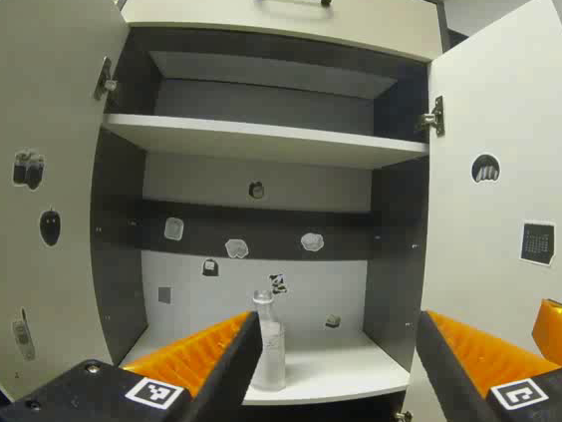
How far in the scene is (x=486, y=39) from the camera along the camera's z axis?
298mm

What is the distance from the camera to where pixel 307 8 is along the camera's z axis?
39.8cm

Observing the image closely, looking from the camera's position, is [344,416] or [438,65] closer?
[438,65]

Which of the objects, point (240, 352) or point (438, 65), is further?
point (438, 65)

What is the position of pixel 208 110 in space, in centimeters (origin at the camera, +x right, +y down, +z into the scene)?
(-15.8, -23.1, 62.4)

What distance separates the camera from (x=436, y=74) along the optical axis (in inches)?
16.16

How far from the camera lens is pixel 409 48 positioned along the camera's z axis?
415 millimetres

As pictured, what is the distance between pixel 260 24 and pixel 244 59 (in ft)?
0.377

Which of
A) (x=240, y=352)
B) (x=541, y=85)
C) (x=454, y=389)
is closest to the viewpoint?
(x=454, y=389)

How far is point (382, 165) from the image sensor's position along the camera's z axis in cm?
59.9

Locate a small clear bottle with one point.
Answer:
(268, 345)

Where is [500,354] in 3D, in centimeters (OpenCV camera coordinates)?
(8.0, 6.8, 9.1)

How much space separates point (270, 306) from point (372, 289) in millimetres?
287

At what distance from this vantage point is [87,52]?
285mm

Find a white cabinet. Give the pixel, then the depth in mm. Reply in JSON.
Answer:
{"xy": [271, 141], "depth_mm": 453}

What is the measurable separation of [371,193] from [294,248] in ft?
0.710

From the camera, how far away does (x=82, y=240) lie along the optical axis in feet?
1.179

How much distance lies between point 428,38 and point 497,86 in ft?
0.672

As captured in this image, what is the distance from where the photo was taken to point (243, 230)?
25.78 inches
